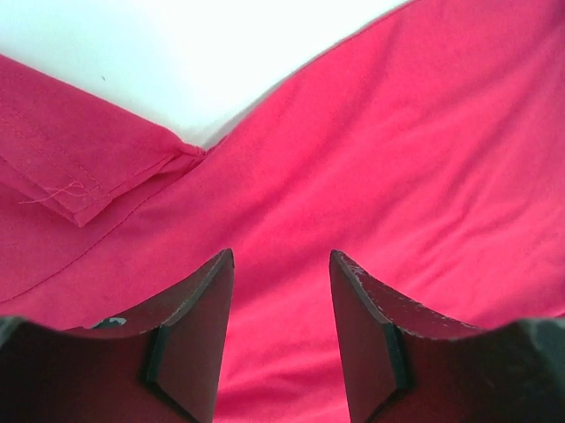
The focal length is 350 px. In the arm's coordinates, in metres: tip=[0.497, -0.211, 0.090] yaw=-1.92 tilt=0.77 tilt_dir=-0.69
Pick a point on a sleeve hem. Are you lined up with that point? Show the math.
Sleeve hem: pixel (79, 167)
Spot straight below the gripper: (246, 226)
Error right in the image ≈ -0.089 m
Error up in the image ≈ 0.038 m
Image right, in the arm's axes = (cos(yaw), sin(yaw)) = (cos(-1.92), sin(-1.92)) = (-0.342, -0.940)
Image up, in the arm's axes = (-sin(yaw), cos(yaw)) = (0.940, -0.342)
Move = error right * image right + error up * image up = -0.089 * (-0.342, -0.940) + 0.038 * (0.940, -0.342) = (0.066, 0.071) m
Target = tip + move = (0.497, -0.211) + (0.066, 0.071) = (0.563, -0.140) m
Length of the move = sqrt(0.066^2 + 0.071^2) = 0.097 m
Lined up (within 0.02 m)? 0.097 >= 0.02, so no
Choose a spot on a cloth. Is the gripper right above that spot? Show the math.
Cloth: pixel (371, 176)
Spot straight below the gripper: (246, 226)
Error right in the image ≈ 0.085 m
Error up in the image ≈ 0.030 m
Image right, in the arm's axes = (cos(yaw), sin(yaw)) = (cos(-1.92), sin(-1.92)) = (-0.342, -0.940)
Image up, in the arm's axes = (-sin(yaw), cos(yaw)) = (0.940, -0.342)
Move = error right * image right + error up * image up = 0.085 * (-0.342, -0.940) + 0.030 * (0.940, -0.342) = (-0.001, -0.090) m
Target = tip + move = (0.497, -0.211) + (-0.001, -0.090) = (0.496, -0.301) m
Length of the move = sqrt((-0.001)^2 + (-0.090)^2) = 0.090 m
Lined up (within 0.02 m)? 0.090 >= 0.02, so no
